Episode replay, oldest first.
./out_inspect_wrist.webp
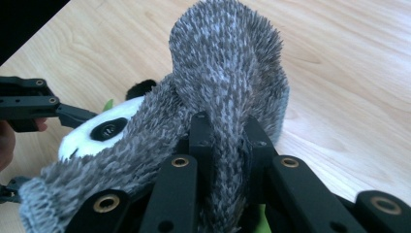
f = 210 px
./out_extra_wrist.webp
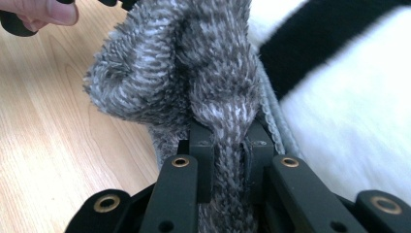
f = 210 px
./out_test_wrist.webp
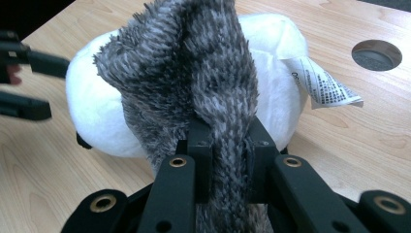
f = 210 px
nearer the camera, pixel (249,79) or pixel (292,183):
pixel (292,183)
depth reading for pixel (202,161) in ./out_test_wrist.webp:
0.078 meters
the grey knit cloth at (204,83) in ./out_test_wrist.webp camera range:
0.085 meters
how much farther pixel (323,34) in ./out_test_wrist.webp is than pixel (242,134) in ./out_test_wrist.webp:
0.195 meters
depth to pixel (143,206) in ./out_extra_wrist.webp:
0.067 meters
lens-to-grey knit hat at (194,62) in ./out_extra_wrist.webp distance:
0.087 meters
